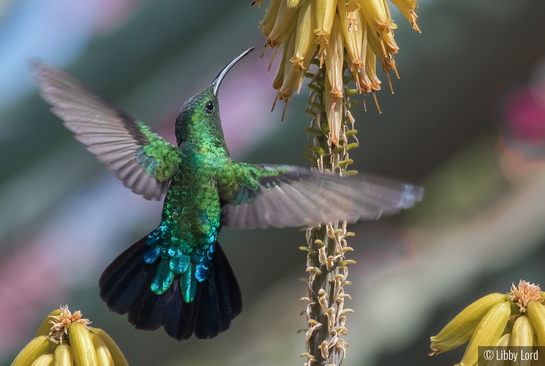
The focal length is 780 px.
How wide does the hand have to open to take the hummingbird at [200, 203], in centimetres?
11.8 centimetres

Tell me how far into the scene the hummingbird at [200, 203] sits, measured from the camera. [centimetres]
24.9 centimetres

